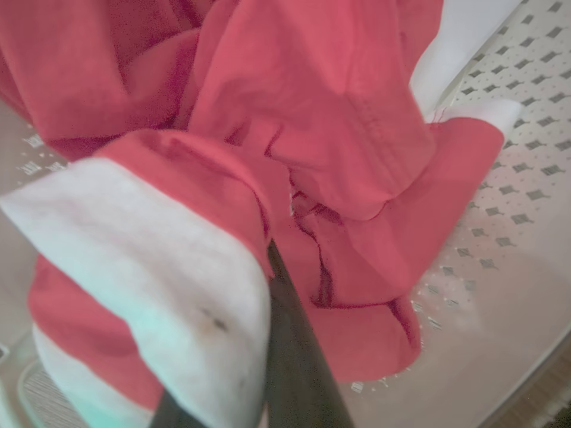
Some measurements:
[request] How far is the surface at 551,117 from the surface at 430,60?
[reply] 3.0 inches.
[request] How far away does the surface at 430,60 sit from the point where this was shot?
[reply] 7.4 inches.
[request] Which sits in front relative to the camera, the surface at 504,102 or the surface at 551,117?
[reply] The surface at 551,117.
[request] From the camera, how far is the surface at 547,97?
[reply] 5.8 inches.
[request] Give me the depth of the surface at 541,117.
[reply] 5.9 inches.
